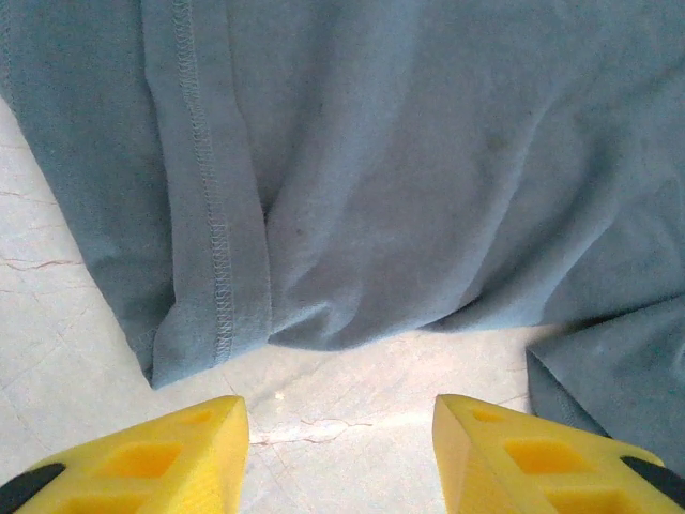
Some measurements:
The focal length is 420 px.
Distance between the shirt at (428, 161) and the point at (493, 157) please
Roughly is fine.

I get 4 cm.

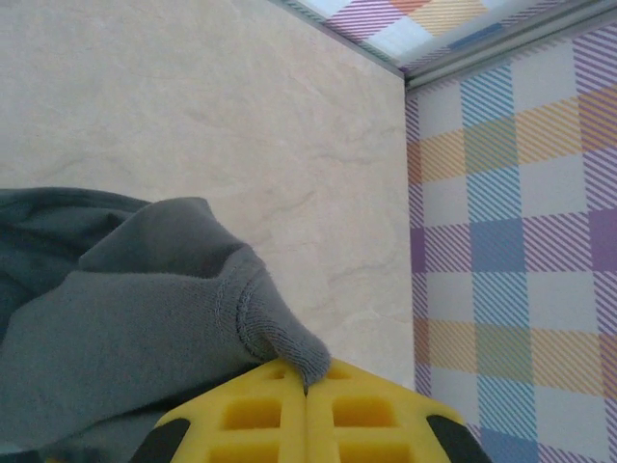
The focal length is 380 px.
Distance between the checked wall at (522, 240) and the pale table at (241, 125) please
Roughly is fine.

I get 48 cm.

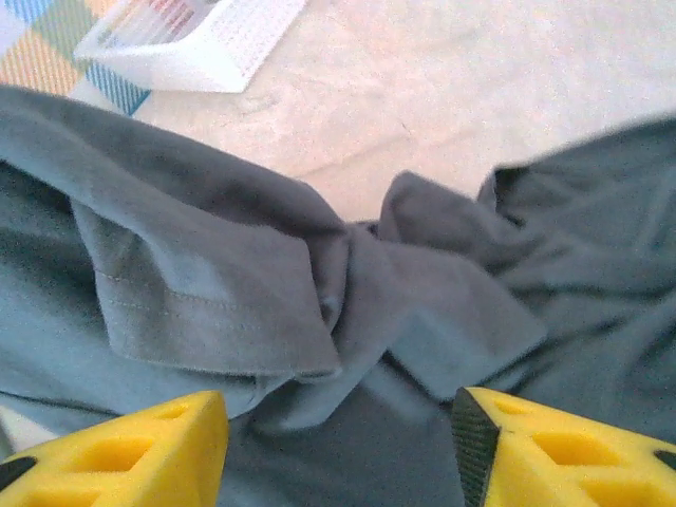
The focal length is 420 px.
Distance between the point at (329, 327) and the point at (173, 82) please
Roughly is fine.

I get 55 cm.

